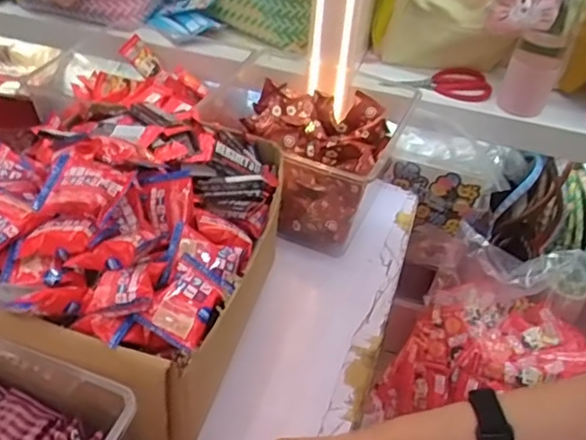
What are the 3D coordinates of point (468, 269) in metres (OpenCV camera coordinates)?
(0.297, 0.084, 0.985)

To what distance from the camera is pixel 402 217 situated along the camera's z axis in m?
0.845

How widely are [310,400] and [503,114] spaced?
52.1 centimetres

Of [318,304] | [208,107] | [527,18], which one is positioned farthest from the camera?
[208,107]

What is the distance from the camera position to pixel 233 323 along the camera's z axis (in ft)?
2.434

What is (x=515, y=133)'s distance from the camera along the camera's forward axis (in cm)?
84.8

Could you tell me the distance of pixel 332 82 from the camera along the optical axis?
0.904 meters

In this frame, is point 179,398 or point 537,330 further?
point 537,330

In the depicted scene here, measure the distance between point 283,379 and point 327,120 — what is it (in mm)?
404

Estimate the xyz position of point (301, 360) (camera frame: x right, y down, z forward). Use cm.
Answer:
(0.9, 15.8, 65.5)

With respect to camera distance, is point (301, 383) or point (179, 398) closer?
point (179, 398)

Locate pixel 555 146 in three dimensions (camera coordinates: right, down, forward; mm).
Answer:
(381, -106, 845)

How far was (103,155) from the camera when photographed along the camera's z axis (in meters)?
0.523

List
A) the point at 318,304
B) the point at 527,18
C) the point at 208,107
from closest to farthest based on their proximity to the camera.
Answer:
the point at 318,304, the point at 527,18, the point at 208,107

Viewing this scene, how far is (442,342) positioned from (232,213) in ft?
1.890

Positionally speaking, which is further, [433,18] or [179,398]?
[433,18]

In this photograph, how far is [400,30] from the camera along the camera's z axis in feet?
2.913

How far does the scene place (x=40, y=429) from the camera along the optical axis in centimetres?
45.8

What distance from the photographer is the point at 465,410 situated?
47.1cm

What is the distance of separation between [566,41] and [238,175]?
51.7 cm

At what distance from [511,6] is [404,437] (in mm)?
617

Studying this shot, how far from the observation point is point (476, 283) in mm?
969

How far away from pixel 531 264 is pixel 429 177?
208 mm
